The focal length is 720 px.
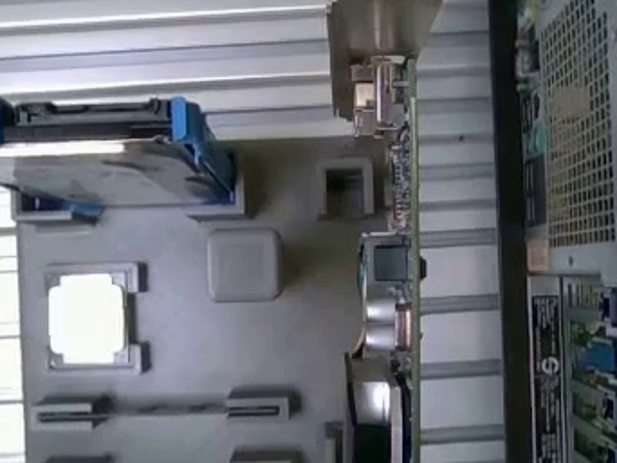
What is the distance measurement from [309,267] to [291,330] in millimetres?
38

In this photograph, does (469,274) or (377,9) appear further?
(469,274)

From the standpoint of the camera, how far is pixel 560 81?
33.9cm

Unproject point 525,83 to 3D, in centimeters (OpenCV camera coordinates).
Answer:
(11.8, -8.0, 39.0)

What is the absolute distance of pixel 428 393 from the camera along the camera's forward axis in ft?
1.371

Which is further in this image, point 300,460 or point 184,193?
point 300,460

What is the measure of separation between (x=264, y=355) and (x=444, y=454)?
0.405 ft

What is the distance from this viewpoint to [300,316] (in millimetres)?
417

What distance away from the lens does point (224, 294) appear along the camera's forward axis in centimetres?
28.3

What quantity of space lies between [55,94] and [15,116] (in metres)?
0.165

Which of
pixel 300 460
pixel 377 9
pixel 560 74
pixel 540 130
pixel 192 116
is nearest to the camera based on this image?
pixel 377 9

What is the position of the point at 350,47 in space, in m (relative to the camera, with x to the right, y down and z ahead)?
(0.010, -0.041, 0.165)

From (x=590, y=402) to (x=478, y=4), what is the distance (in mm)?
237

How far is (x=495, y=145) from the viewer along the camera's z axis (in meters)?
0.407

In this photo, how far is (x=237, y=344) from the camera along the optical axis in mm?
416

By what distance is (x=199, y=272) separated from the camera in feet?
1.372

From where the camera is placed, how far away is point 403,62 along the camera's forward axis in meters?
0.167

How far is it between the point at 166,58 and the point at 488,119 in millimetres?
194

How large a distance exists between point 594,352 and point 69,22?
34.6 centimetres

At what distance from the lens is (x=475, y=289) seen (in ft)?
1.379

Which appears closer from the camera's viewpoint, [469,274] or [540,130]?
[540,130]

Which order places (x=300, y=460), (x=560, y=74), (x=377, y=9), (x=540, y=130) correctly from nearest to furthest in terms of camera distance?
(x=377, y=9) → (x=560, y=74) → (x=540, y=130) → (x=300, y=460)

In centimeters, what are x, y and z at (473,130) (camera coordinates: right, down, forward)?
(9.8, -5.9, 42.5)
